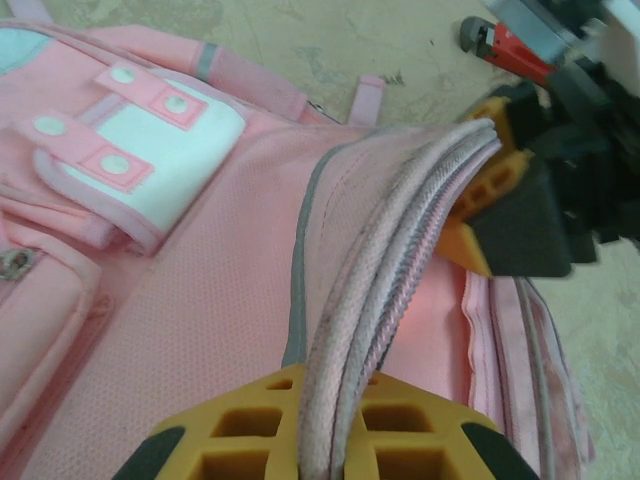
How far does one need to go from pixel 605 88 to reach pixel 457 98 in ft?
0.921

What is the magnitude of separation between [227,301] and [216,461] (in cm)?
10.9

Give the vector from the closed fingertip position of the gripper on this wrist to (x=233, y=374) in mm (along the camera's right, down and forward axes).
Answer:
(-33, 19, 57)

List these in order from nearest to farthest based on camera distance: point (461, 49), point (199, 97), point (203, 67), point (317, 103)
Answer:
point (199, 97) → point (203, 67) → point (317, 103) → point (461, 49)

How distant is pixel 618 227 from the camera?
0.512 ft

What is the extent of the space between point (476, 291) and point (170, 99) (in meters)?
0.199

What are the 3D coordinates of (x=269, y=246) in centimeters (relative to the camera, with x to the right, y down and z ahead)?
(-2.2, 0.4, 18.3)

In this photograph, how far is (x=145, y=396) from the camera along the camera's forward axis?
147 mm

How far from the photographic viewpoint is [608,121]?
15.4 centimetres

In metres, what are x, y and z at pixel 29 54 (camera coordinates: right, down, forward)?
(-0.165, -0.106, 0.223)

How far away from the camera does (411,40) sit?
1.508 ft

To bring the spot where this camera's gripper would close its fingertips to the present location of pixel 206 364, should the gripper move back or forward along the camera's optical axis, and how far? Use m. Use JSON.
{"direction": "forward", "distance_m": 0.059}

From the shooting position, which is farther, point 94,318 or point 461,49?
point 461,49

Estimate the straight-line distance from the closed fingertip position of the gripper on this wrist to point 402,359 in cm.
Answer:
9.3

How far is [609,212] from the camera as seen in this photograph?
156 millimetres

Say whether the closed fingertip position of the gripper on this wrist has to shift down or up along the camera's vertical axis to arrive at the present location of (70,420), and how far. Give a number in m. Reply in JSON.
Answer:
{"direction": "down", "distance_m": 0.035}

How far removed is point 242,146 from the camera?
0.759 ft

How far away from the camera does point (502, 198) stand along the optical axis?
0.160m

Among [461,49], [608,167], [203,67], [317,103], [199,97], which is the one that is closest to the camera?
[608,167]

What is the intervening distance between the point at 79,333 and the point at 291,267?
0.105 meters

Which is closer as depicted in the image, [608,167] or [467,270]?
[608,167]

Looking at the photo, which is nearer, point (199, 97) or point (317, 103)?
point (199, 97)

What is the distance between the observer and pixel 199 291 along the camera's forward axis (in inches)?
6.65

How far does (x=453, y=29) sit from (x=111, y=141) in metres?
0.458

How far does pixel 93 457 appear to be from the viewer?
0.137 metres

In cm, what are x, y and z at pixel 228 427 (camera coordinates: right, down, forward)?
(-1.6, 3.4, 7.0)

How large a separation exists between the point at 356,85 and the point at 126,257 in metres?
0.295
